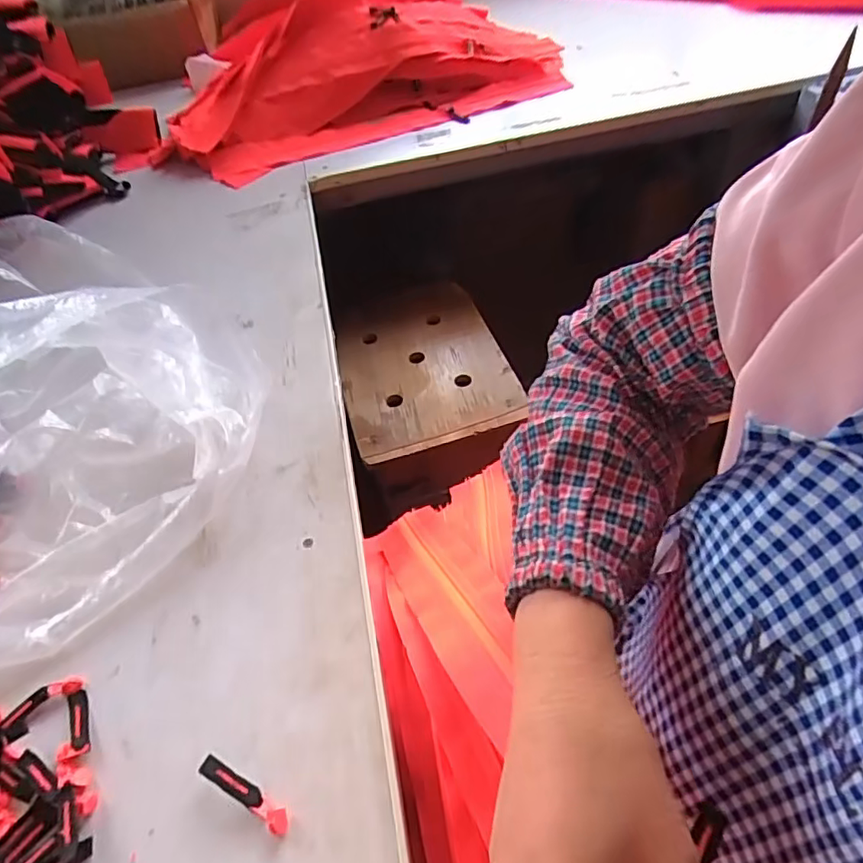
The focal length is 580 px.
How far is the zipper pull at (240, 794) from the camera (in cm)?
36.0
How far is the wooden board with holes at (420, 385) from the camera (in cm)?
87.0
